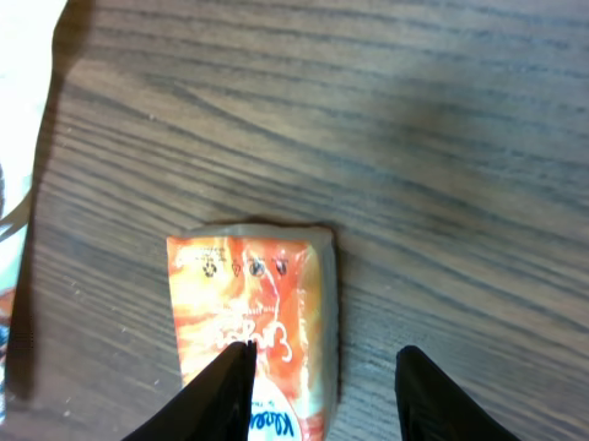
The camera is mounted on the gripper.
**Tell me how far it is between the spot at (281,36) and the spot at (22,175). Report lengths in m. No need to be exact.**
0.12 meters

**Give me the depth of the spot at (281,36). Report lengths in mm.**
132 millimeters

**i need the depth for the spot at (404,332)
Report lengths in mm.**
138 millimeters

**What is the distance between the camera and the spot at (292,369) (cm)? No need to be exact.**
12 centimeters

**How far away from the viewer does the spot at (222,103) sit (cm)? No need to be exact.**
14 centimeters

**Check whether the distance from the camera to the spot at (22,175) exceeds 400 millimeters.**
no

